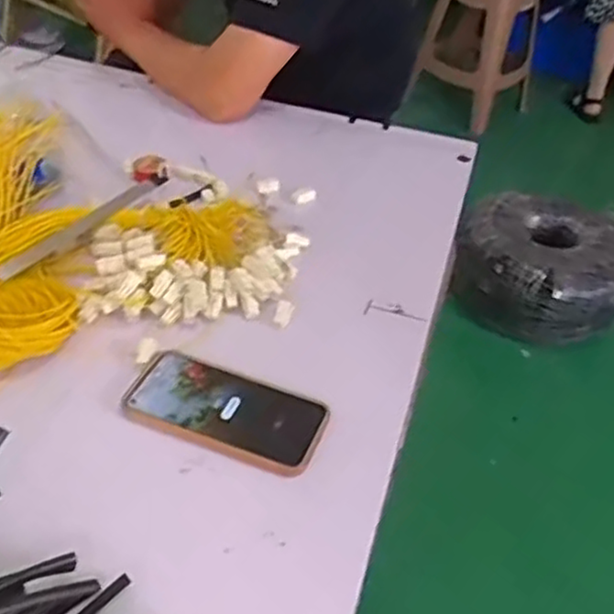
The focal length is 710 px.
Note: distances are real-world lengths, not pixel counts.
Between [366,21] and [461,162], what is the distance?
33.3cm

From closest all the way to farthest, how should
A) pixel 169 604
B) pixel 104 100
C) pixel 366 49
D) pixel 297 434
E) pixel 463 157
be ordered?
pixel 169 604 → pixel 297 434 → pixel 463 157 → pixel 104 100 → pixel 366 49

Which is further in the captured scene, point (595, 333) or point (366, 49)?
point (595, 333)

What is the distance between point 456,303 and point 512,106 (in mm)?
1074

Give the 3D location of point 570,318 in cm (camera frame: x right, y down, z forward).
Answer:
(63.2, 2.7, 169.8)

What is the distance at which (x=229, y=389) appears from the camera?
615 mm

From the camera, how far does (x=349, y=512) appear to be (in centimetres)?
54.8

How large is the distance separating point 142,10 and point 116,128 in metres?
0.176

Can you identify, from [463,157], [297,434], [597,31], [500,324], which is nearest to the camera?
[297,434]

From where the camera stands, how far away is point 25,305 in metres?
0.669

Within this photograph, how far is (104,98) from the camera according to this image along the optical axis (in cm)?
106.1

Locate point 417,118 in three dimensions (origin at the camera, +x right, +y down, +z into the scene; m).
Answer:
(0.384, -0.655, 2.474)

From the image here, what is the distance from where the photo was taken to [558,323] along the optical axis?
170.1 cm

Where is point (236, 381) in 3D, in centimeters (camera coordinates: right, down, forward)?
(-6.1, 6.5, 62.3)

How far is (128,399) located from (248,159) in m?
0.557

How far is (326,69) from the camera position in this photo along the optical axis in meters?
1.171

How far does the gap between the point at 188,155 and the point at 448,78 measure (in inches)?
63.32

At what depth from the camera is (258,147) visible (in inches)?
41.69

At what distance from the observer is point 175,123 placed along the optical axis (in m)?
1.064

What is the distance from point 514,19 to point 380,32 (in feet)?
4.520

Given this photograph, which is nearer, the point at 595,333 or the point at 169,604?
the point at 169,604

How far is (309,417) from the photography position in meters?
0.604

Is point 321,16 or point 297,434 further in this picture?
point 321,16
